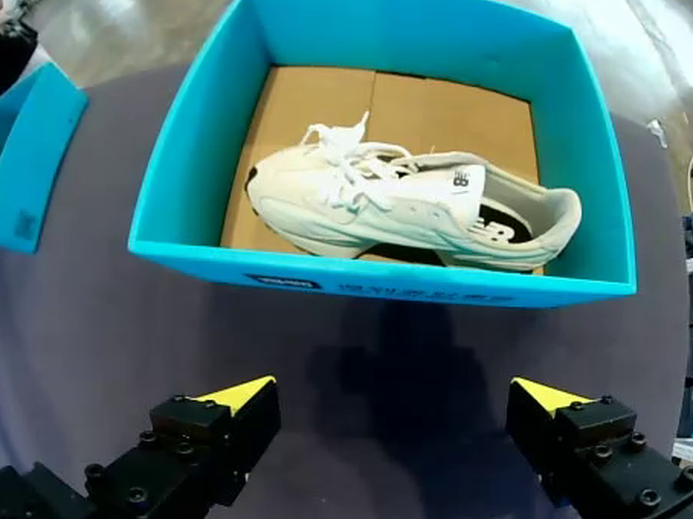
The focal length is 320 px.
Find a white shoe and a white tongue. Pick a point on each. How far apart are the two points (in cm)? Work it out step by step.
White shoe: at (338, 196), depth ≈ 23.5 cm
White tongue: at (454, 188), depth ≈ 21.7 cm
Offset across the image ≈ 8.4 cm
Depth offset = 23.5 - 21.7 = 1.8 cm
Total distance = √(offset across the image² + depth offset²) = √(8.4² + 1.8²) = 8.6 cm
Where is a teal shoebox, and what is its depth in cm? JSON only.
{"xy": [368, 25], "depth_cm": 28.7}
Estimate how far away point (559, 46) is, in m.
0.269
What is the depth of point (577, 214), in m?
0.212
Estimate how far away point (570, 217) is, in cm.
21.5
